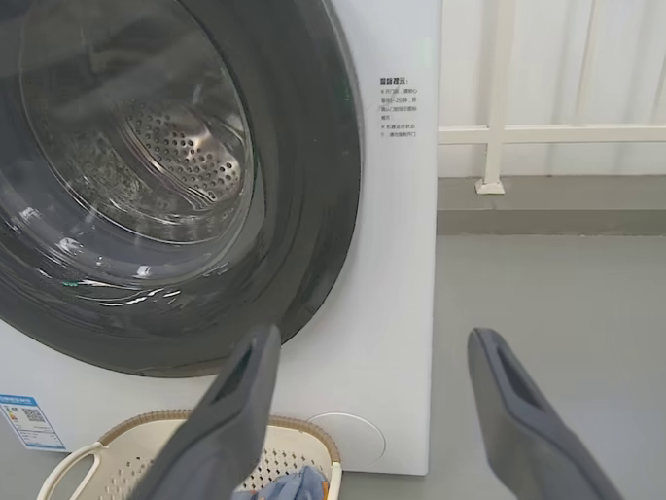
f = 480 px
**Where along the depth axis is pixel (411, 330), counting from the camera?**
~465 millimetres.

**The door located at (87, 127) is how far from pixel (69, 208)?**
~88 millimetres.

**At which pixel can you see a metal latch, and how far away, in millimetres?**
I can't answer that: there isn't a metal latch in the photo.

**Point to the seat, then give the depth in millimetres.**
This photo doesn't show any seat.

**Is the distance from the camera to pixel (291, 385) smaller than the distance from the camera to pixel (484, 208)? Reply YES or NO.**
YES.

